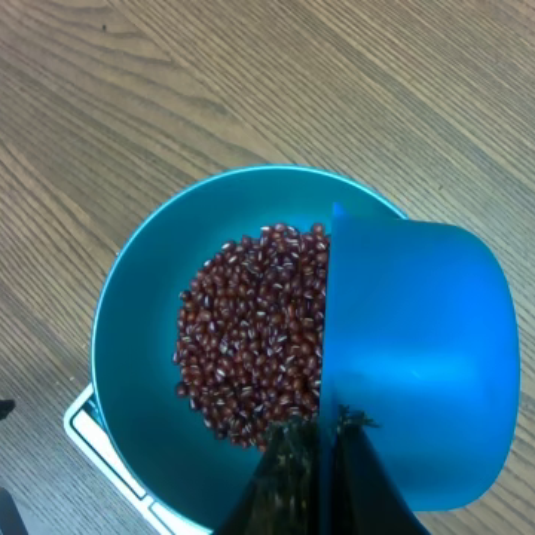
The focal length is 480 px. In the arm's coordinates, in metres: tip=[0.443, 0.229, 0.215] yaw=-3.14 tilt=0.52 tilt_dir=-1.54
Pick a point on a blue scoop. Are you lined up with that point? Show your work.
Blue scoop: pixel (419, 357)
Where the gripper would land: (339, 350)
Offset right in the image ≈ 0.017 m
Offset up in the image ≈ 0.017 m
Image right, in the arm's axes = (cos(yaw), sin(yaw)) = (cos(-3.14), sin(-3.14)) = (-1.000, -0.002)
Image up, in the arm's axes = (-sin(yaw), cos(yaw)) = (0.002, -1.000)
Move = offset right * image right + offset up * image up = 0.017 * (-1.000, -0.002) + 0.017 * (0.002, -1.000) = (-0.017, -0.017) m
New position = tip + move = (0.443, 0.229) + (-0.017, -0.017) = (0.426, 0.212) m
Length of the move = sqrt((-0.017)^2 + (-0.017)^2) = 0.024 m
Lined up (within 0.02 m)? 0.024 >= 0.02, so no
